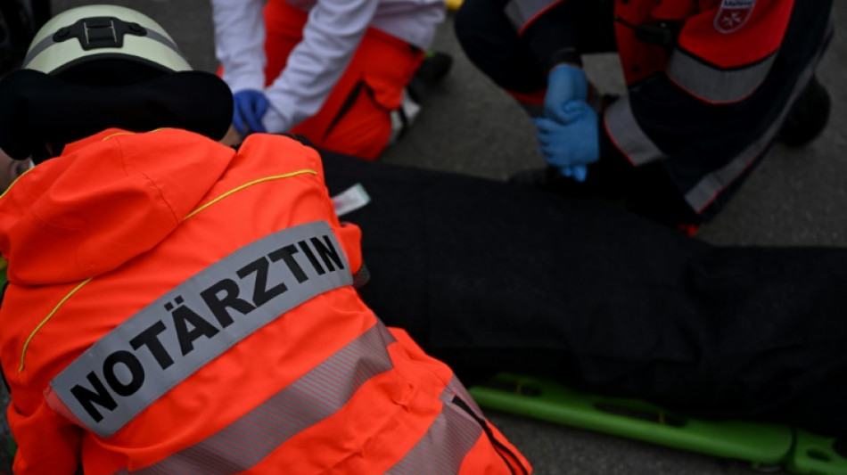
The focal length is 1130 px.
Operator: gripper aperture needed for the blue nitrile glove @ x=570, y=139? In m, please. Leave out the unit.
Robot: 0.11
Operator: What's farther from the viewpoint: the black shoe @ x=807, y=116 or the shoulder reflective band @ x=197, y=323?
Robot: black shoe
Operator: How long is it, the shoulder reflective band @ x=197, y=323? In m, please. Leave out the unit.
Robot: 0.36
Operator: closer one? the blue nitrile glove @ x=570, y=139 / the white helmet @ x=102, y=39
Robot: white helmet
